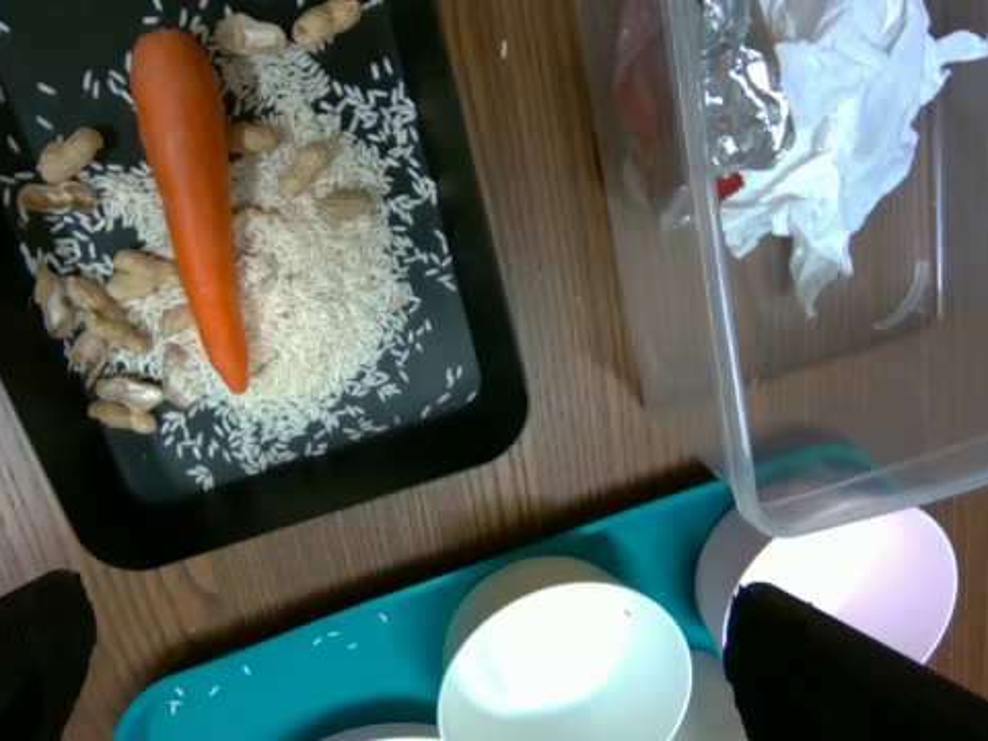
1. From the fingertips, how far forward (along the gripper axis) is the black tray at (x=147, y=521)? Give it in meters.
0.160 m
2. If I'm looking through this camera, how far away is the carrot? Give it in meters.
0.227 m
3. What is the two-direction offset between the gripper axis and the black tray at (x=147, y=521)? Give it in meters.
Left 0.115 m, down 0.113 m
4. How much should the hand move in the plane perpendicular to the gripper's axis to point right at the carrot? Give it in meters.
Left 0.081 m, up 0.062 m
